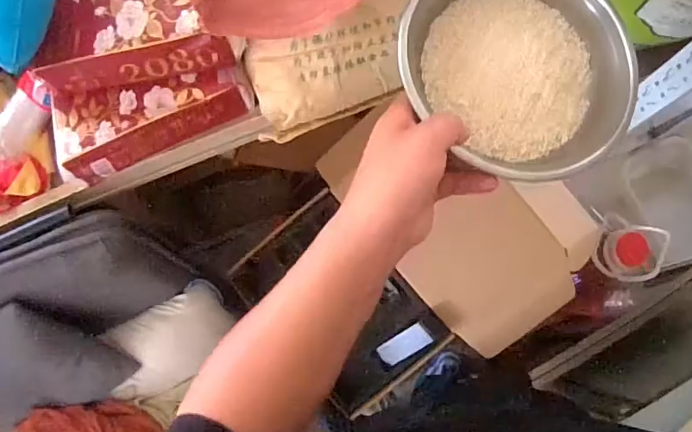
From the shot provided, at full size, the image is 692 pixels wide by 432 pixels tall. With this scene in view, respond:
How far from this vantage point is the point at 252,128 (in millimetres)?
672

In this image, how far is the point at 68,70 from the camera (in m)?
0.595

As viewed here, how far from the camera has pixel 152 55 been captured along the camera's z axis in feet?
1.840

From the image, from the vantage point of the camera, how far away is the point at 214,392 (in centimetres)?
34.8

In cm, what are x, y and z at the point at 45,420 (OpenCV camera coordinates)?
(-58.8, 40.1, 85.3)

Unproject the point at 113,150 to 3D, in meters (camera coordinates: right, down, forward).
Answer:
(-0.288, -0.071, 0.609)

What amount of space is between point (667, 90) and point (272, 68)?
50.6 centimetres

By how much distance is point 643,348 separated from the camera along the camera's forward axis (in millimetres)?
813

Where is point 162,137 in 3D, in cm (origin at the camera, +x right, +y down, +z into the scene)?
(-23.3, -9.1, 63.8)

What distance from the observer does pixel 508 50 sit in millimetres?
429

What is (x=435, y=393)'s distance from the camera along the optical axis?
0.912 meters

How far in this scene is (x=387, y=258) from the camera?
367mm

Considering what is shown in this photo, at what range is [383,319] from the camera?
977mm
